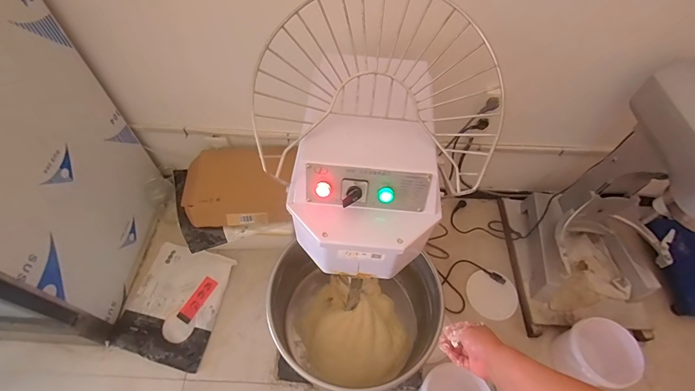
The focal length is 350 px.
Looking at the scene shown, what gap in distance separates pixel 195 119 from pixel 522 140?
1119 mm

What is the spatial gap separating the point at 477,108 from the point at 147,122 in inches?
41.99

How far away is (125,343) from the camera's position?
1.139m

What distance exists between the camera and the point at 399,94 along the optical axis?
0.640 metres

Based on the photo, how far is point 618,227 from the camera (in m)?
1.083

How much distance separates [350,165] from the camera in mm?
616

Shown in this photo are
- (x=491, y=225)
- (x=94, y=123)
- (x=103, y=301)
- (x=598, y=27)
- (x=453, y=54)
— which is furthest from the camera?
(x=491, y=225)

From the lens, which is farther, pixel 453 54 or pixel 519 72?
pixel 519 72

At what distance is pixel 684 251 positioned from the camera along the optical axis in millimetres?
1082

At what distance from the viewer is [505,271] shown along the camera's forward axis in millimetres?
1243

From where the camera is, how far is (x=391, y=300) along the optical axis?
1.009 m

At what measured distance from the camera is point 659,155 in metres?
0.835

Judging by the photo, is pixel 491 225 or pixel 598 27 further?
pixel 491 225

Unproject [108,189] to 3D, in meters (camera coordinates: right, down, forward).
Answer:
(-0.750, -0.019, 1.105)

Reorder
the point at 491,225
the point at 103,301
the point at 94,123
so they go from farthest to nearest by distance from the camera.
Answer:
the point at 491,225
the point at 103,301
the point at 94,123

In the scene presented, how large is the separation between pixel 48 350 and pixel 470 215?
1.564 meters

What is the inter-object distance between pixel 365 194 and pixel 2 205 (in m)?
0.824

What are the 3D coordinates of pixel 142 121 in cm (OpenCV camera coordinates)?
(-69.1, -24.9, 118.6)

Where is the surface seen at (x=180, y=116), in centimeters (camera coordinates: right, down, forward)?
(-57.1, -26.9, 120.3)

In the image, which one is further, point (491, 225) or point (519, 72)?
point (491, 225)

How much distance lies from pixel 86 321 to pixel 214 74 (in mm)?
877

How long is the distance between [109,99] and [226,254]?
2.072ft

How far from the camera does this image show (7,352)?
117.6cm
